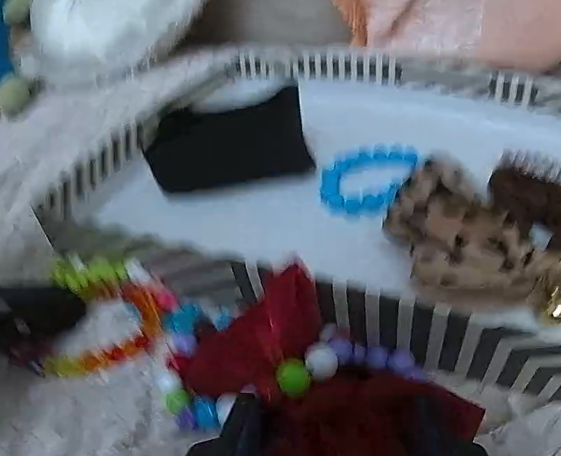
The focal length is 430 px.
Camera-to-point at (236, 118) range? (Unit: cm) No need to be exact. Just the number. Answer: 24
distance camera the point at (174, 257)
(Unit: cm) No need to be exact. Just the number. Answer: 17
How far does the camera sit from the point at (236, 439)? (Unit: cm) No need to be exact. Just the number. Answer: 9
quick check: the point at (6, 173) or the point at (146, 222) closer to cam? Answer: point at (146, 222)
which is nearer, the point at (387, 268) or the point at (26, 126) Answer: point at (387, 268)
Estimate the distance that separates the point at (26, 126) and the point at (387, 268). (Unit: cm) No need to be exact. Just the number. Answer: 52
